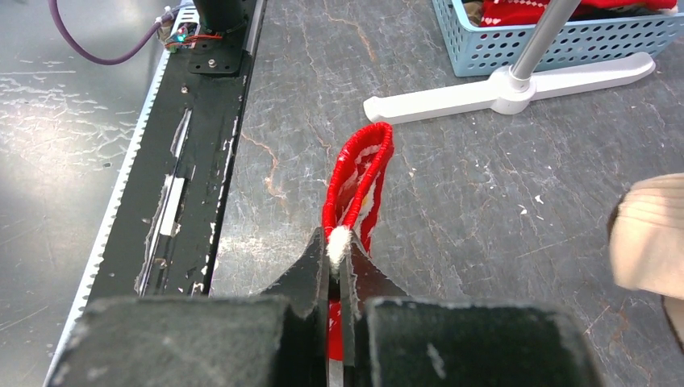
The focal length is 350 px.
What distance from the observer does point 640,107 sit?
44.1 cm

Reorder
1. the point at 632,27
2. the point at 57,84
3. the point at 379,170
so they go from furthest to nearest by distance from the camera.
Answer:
the point at 57,84, the point at 632,27, the point at 379,170

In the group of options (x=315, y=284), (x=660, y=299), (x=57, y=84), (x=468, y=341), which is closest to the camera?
(x=468, y=341)

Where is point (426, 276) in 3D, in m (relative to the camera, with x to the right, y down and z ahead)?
(0.087, 0.083, 0.353)

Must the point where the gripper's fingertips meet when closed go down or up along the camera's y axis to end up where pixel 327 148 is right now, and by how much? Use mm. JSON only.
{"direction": "up", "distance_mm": 72}

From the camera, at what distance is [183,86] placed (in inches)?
18.17

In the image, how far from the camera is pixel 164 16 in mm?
519

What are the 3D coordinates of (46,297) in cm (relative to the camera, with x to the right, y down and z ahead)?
(-29.6, 10.3, 34.9)

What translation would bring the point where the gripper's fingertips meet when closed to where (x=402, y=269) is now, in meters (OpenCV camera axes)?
(0.066, 0.060, 0.207)

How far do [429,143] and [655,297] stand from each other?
0.892 feet

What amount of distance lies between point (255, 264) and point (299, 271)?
283mm

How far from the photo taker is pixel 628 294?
341mm

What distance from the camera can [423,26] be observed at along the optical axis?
51.2 centimetres

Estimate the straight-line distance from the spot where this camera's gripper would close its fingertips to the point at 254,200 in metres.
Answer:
0.262

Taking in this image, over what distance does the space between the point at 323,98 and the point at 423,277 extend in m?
0.256

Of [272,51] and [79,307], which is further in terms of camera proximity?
[272,51]

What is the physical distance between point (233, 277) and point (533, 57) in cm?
39.9

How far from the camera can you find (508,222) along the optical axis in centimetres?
37.6

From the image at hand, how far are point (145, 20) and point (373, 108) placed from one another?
0.389 meters

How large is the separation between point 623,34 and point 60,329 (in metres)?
0.693

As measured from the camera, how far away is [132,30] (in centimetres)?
51.6

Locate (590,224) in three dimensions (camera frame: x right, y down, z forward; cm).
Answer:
(27.1, 3.2, 37.3)

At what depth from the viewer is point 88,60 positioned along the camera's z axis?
0.491 meters

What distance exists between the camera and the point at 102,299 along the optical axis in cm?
33.5

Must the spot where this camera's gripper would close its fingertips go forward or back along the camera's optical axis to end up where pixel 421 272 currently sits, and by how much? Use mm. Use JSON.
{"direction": "forward", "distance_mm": 205}

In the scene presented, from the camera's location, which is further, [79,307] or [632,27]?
[632,27]

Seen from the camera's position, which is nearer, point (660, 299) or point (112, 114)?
point (660, 299)
